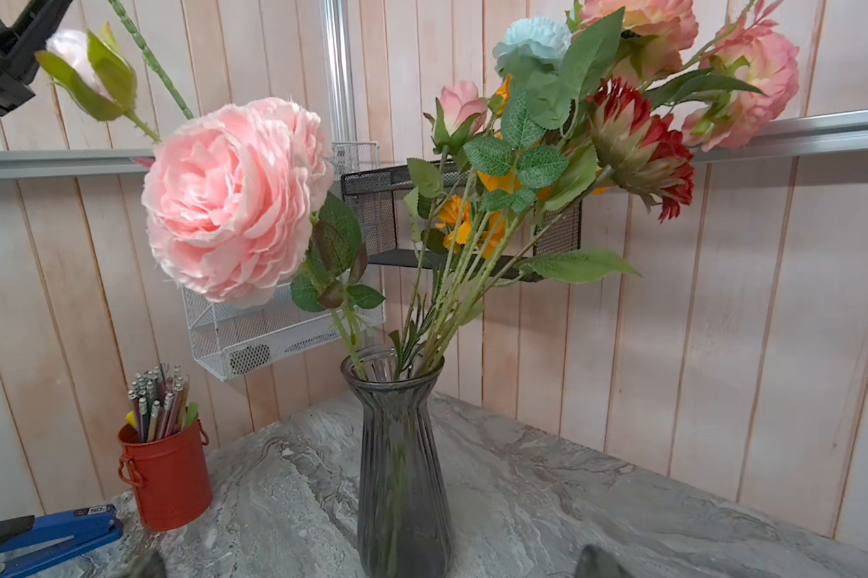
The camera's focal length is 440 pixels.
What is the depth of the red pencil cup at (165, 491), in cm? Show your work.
Actual span ~ 11.5 cm
Opposite edges: (162, 439), (168, 530)
Span in pixels = sqrt((168 - 162)**2 + (530 - 439)**2) = 91 px
Distance = focal length * actual span / span in pixels = 440 * 11.5 / 91 = 55.6 cm
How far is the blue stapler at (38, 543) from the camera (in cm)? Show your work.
Actual span ~ 6.1 cm
Opposite edges: (28, 515), (48, 567)
Span in pixels = sqrt((48 - 28)**2 + (567 - 515)**2) = 56 px
Distance = focal length * actual span / span in pixels = 440 * 6.1 / 56 = 47.9 cm
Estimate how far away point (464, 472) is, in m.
0.608
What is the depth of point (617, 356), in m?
0.592
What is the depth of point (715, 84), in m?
0.282
